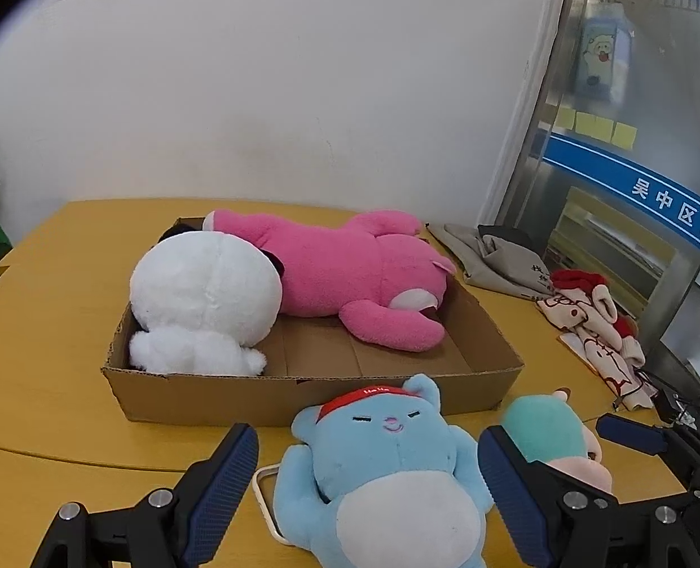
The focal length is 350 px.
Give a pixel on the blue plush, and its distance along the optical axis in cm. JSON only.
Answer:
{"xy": [393, 507], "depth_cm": 17.9}

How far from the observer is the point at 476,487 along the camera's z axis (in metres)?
0.225

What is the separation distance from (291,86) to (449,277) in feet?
2.104

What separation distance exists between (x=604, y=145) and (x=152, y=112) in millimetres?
1226

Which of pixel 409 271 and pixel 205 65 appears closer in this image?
pixel 409 271

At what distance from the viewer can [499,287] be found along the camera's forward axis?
28.86 inches

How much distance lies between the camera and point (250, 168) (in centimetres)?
87.3

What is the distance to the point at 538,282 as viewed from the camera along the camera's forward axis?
2.522ft

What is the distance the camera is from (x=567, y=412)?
283 millimetres

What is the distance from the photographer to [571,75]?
82.7 cm

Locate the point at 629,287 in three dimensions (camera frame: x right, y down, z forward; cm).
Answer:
(71.4, -2.0, 68.1)

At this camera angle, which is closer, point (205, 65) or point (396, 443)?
point (396, 443)

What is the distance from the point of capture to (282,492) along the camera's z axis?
0.719 ft

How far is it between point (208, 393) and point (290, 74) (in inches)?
31.86

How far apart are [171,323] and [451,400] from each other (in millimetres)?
298

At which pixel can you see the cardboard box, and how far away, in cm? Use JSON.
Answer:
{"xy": [308, 398], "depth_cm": 28.8}

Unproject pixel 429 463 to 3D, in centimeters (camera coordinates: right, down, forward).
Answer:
(5.4, 12.1, 20.9)

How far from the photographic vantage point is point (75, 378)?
29.2 cm

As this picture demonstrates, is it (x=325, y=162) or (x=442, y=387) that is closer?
(x=442, y=387)
